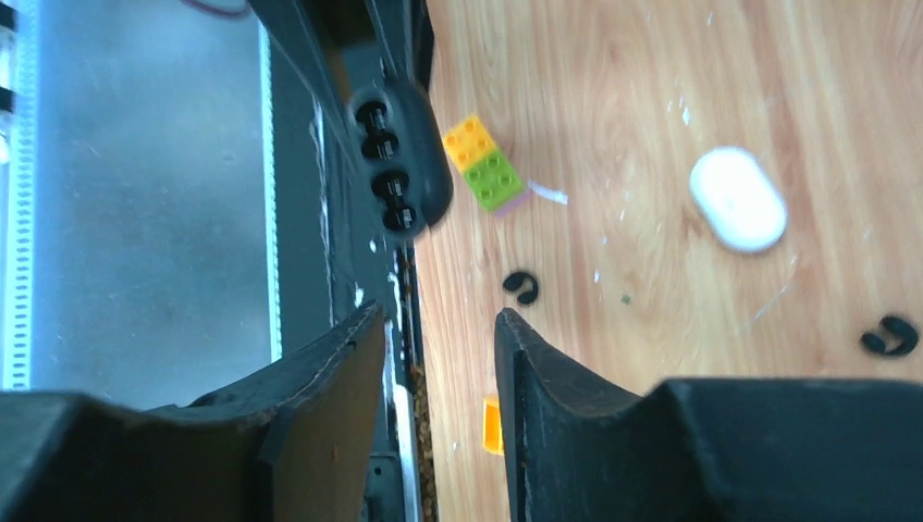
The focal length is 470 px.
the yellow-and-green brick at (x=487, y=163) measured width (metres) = 0.031
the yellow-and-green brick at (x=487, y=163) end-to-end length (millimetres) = 68
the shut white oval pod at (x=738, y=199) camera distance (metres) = 0.282
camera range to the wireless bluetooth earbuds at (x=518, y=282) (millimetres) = 339
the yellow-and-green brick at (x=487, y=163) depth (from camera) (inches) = 12.6
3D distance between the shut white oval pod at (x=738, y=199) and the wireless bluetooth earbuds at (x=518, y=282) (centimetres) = 14.9
